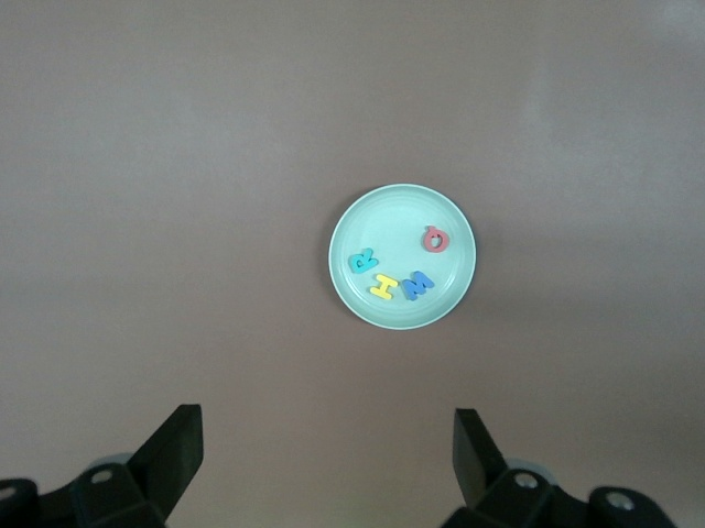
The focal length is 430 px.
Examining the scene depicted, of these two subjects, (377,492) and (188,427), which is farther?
(377,492)

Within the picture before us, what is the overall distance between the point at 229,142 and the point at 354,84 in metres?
0.182

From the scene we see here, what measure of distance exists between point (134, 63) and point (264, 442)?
22.08 inches

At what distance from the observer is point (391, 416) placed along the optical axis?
647 mm

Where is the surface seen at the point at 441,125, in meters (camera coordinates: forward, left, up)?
(0.571, -0.114, 0.192)

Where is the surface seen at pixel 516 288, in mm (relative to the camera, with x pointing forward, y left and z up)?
(616, -231, -29)

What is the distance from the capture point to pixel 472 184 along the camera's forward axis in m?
0.587

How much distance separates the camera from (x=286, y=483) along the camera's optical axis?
0.663 metres

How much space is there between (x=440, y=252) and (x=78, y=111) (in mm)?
516

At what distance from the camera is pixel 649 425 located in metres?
0.663

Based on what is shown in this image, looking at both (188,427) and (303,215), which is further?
(303,215)

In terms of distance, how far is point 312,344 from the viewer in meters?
0.623

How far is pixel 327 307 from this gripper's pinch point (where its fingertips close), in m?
0.450

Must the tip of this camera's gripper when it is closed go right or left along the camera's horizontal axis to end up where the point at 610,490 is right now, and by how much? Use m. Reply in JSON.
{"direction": "right", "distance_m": 0.072}

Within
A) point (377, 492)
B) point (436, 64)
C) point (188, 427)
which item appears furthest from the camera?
point (377, 492)

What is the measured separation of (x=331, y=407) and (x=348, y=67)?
0.481 meters

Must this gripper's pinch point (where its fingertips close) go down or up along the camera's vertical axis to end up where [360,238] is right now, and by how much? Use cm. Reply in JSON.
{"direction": "up", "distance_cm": 10.5}

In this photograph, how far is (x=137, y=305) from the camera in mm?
604

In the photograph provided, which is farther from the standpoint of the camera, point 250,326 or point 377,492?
point 377,492

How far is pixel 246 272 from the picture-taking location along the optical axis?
1.969 ft

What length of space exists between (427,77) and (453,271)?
26.2 cm

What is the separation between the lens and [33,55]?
0.540 m

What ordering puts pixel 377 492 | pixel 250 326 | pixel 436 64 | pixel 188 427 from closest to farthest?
pixel 188 427 < pixel 436 64 < pixel 250 326 < pixel 377 492

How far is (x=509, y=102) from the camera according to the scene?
0.568 meters

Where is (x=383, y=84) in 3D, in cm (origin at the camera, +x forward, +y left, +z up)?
(55.9, -3.7, 24.3)

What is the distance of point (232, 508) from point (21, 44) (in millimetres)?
714

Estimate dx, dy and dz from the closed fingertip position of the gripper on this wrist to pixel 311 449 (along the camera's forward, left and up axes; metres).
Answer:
(0.489, 0.059, -0.216)
